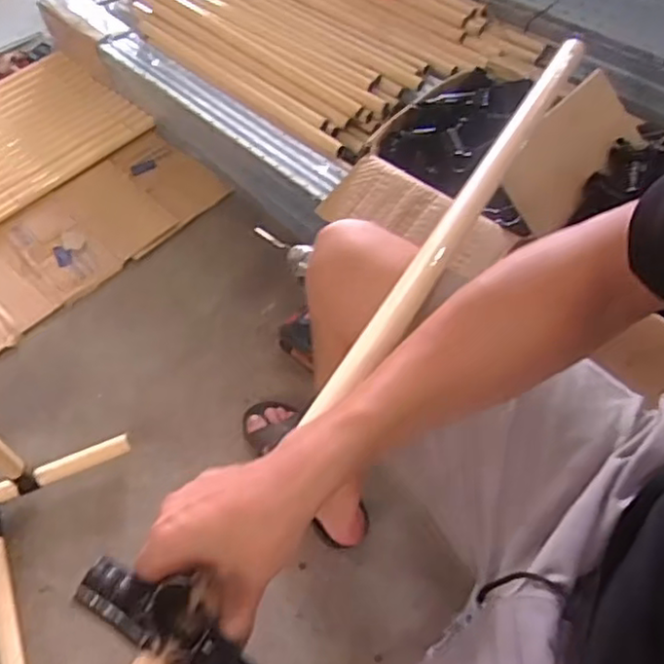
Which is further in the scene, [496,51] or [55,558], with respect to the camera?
[496,51]

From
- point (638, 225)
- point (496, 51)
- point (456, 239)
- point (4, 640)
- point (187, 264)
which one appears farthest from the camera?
point (496, 51)

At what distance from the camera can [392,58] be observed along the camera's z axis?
1.302 meters

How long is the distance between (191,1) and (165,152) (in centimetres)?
32.4

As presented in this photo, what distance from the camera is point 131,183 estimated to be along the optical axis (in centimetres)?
128.7

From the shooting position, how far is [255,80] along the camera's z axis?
4.052 ft

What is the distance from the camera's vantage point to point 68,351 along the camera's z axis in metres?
1.094

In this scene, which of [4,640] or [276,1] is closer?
[4,640]

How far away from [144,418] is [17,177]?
0.632 metres

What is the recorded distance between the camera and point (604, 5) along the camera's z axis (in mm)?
1244

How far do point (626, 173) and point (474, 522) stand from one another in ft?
2.013

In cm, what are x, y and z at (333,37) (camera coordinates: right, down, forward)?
(0.3, -60.5, 131.6)

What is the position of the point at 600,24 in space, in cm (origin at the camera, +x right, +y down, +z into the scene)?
(50.4, -58.3, 125.9)

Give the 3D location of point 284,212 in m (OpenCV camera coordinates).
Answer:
(-0.087, -0.217, 1.184)

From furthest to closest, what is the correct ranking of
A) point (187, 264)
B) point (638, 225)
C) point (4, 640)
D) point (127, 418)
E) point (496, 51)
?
1. point (496, 51)
2. point (187, 264)
3. point (127, 418)
4. point (4, 640)
5. point (638, 225)

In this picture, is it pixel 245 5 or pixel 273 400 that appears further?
pixel 245 5

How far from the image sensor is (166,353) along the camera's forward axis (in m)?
1.116

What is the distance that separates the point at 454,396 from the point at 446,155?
0.665 meters

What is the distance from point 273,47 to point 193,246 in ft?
1.467

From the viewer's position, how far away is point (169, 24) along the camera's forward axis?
1.313 meters

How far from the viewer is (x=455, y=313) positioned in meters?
0.410

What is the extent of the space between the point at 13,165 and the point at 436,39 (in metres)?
0.922

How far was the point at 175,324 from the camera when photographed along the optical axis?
1144 millimetres
